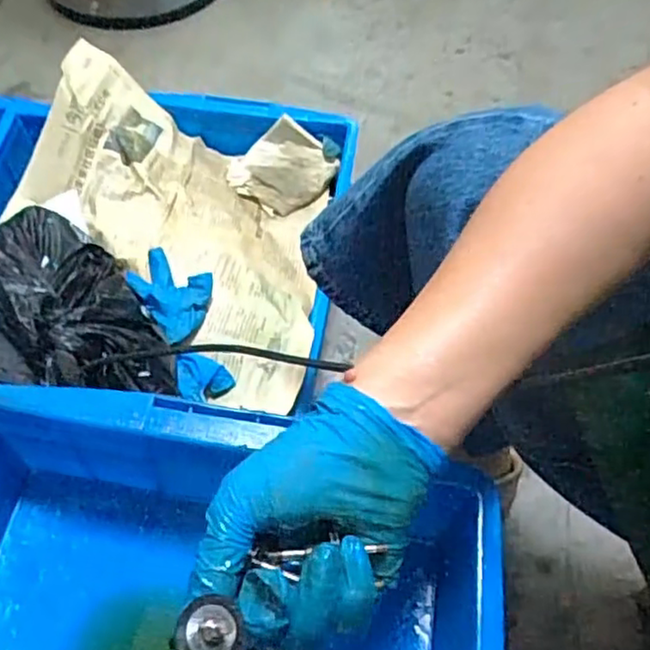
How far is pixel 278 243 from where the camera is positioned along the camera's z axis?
2.758 feet

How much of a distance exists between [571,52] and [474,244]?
102.1cm

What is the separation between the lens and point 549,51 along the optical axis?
46.19 inches

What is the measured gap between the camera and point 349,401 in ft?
0.93

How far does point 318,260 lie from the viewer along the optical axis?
1.751ft

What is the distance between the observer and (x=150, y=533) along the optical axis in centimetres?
49.4

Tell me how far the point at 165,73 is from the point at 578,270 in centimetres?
99.2

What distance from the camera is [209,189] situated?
0.86 m

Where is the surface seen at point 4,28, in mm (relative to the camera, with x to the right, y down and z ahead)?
(-547, -502, 1092)

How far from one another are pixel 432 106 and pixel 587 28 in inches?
14.24

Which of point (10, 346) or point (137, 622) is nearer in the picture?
point (137, 622)

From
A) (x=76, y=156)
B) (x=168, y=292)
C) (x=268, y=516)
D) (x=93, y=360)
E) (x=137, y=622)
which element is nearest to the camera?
(x=268, y=516)

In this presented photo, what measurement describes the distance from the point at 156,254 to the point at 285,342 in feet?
0.54

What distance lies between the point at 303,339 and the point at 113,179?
30.6cm

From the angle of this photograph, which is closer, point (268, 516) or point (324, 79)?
point (268, 516)

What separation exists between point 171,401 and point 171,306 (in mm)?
251

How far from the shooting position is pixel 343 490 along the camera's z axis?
264mm

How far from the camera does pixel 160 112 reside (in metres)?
0.90

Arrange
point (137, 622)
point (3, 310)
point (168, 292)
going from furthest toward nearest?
1. point (168, 292)
2. point (3, 310)
3. point (137, 622)

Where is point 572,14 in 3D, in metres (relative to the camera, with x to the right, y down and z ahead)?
(0.435, -0.554, 1.215)

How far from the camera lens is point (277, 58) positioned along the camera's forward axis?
111.1 cm

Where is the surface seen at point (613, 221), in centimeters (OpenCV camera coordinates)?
(12.5, -4.5, 30.0)

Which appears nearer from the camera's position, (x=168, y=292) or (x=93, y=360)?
(x=93, y=360)
